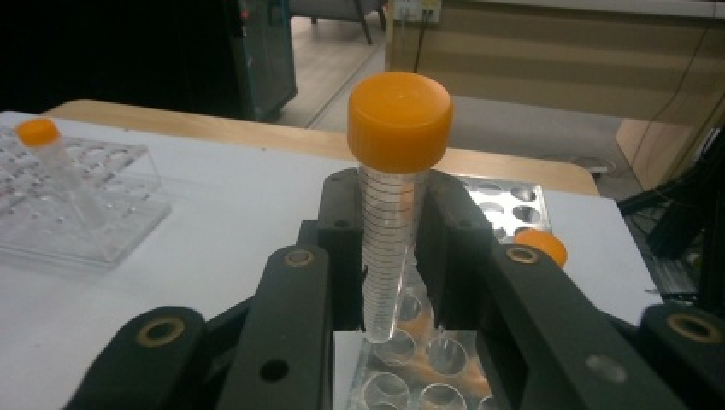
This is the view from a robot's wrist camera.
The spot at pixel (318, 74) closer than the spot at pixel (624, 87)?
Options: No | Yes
No
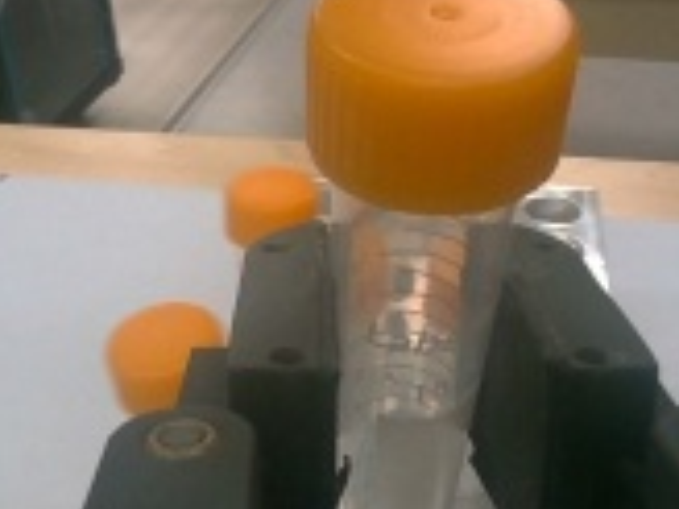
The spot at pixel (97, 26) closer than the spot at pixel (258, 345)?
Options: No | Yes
No
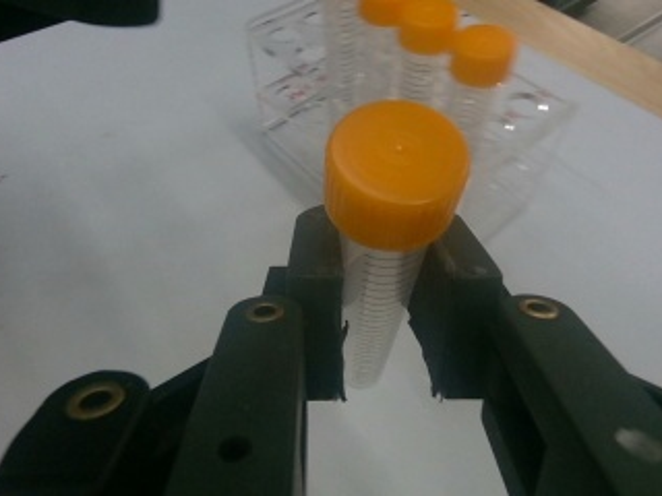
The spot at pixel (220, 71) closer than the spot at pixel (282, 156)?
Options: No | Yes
No
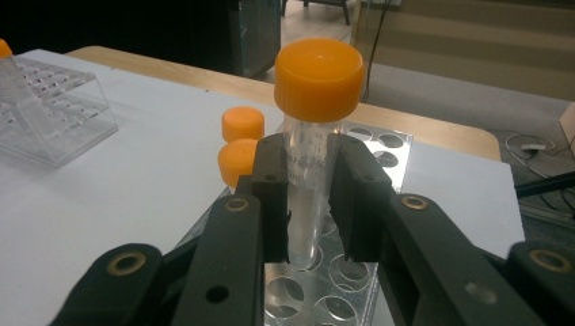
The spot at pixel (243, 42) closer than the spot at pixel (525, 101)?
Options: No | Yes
Yes
